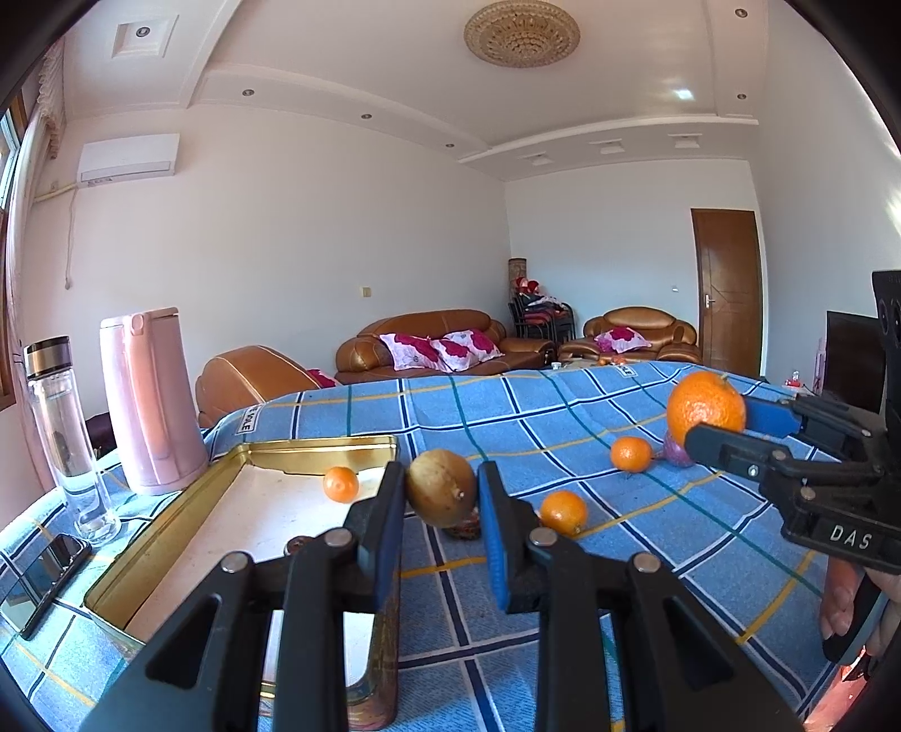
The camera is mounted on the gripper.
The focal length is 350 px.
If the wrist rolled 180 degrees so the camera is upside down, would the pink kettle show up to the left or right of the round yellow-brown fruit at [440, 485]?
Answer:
Right
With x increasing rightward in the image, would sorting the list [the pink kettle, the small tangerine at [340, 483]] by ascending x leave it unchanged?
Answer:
Yes
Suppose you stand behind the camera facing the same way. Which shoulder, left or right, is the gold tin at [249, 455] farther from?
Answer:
Right
